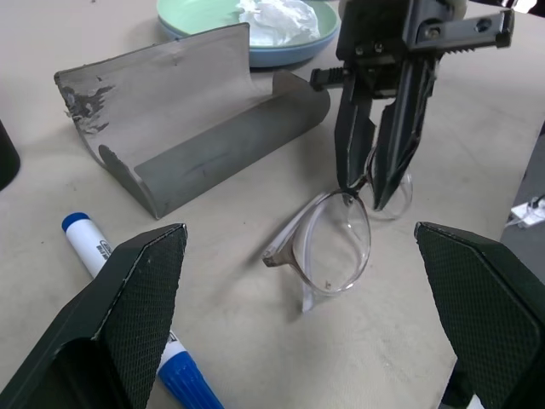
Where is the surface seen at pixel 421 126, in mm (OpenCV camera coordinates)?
(75, -40, 165)

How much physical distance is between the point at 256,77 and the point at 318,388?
249mm

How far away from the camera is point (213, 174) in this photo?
19.4cm

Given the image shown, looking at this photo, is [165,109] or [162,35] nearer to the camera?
[165,109]

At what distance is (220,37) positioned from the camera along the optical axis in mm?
232

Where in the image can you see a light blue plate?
(281,56)

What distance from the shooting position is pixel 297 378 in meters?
0.14

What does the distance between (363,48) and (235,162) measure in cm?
9.4

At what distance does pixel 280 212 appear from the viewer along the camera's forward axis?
196mm

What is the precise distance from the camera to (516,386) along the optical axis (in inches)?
2.40

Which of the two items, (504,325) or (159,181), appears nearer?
(504,325)

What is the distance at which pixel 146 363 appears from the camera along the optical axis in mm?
71

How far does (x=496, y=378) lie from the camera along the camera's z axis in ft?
0.22

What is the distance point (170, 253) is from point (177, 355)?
2.06 inches

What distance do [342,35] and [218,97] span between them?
0.11 metres

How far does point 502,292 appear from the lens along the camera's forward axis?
0.06 m

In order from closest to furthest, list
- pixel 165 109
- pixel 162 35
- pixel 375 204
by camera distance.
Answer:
pixel 375 204
pixel 165 109
pixel 162 35

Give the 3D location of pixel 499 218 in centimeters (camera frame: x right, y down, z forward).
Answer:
(14.3, 0.8, 20.5)
